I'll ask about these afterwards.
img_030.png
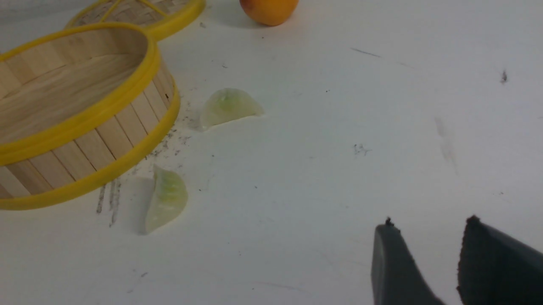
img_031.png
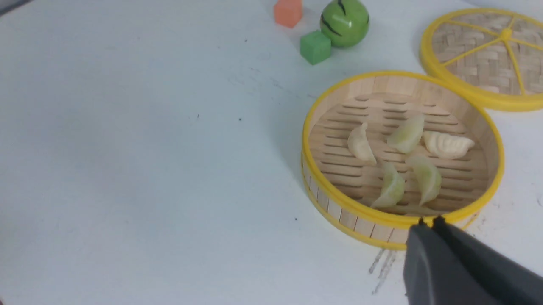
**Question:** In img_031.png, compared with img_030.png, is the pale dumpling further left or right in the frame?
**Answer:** Right

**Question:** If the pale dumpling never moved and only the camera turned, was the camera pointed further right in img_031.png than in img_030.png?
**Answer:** No

